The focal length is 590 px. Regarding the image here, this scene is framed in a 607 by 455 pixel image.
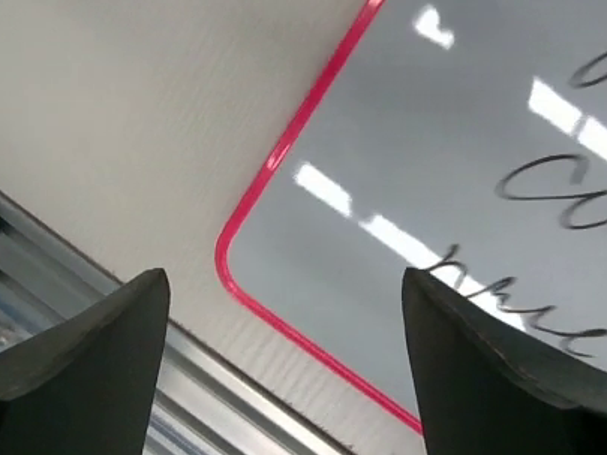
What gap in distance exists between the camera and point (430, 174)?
244mm

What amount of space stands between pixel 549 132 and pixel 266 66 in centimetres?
11.7

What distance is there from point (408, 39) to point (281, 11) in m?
0.054

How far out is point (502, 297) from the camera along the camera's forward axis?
252 millimetres

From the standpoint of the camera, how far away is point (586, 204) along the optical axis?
0.231m

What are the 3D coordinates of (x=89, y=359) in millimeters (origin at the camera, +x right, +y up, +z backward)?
(-34, -21, -92)

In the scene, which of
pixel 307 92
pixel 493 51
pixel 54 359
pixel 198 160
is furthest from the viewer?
pixel 198 160

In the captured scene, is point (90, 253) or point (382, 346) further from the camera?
point (90, 253)

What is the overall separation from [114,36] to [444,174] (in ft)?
0.522

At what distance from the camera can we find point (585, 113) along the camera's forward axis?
0.727 feet

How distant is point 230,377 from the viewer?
0.301 metres

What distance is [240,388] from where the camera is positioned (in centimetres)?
30.2

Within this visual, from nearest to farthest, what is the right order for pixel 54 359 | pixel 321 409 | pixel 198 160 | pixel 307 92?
1. pixel 54 359
2. pixel 307 92
3. pixel 198 160
4. pixel 321 409

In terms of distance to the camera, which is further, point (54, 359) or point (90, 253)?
point (90, 253)

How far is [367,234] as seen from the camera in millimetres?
259

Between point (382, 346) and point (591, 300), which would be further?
point (382, 346)

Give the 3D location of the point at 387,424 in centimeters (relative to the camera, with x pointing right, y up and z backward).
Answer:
(4.1, -9.6, -28.7)

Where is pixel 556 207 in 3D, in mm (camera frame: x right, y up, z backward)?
(101, 8, -235)

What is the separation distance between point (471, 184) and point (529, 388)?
0.566 feet

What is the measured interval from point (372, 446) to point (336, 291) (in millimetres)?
85

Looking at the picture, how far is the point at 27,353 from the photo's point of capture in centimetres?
9.0

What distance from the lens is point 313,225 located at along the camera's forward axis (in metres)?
0.265

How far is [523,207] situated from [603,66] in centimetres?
6.0
